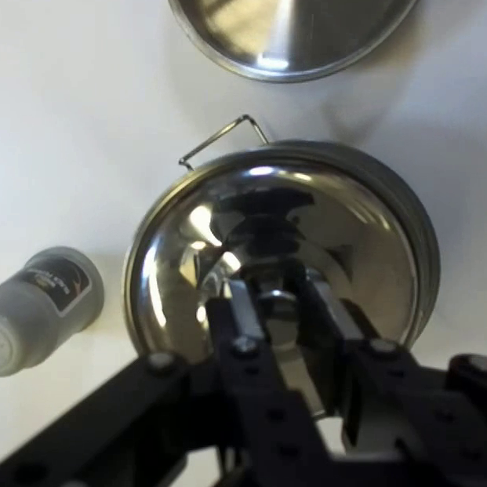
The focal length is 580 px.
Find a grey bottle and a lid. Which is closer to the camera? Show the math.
Grey bottle: pixel (42, 307), depth ≈ 24.6 cm
Lid: pixel (307, 193), depth ≈ 16.7 cm
Compare the depths: 16.7 < 24.6
Closer to the camera: lid
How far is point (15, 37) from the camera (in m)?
0.276
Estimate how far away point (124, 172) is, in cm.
27.7
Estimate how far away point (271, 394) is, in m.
0.104
